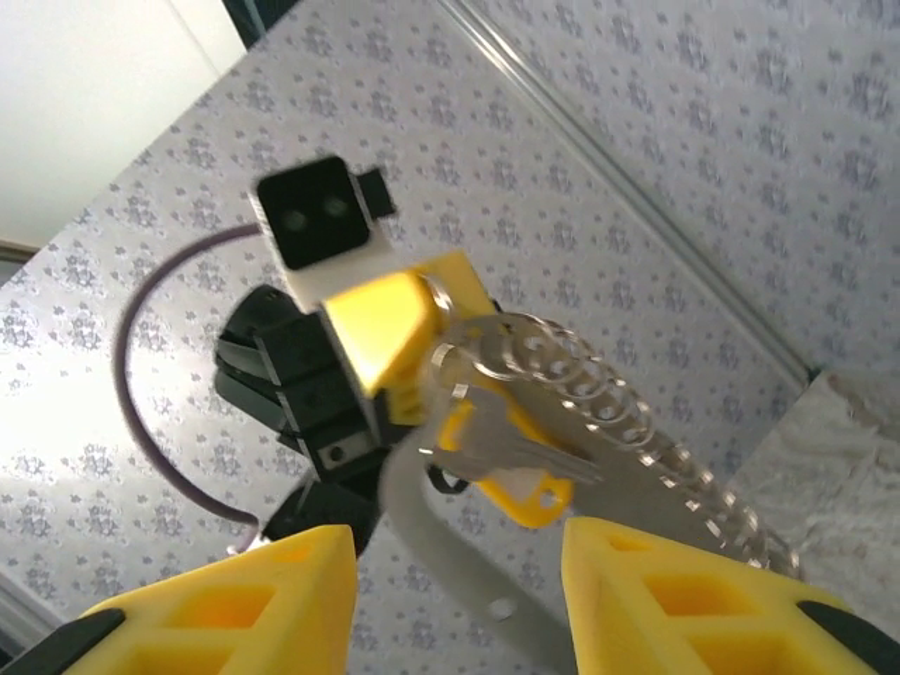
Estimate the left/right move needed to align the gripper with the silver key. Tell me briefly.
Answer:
Close to 0.009 metres to the right.
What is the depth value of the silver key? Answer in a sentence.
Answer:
Its depth is about 0.138 metres.
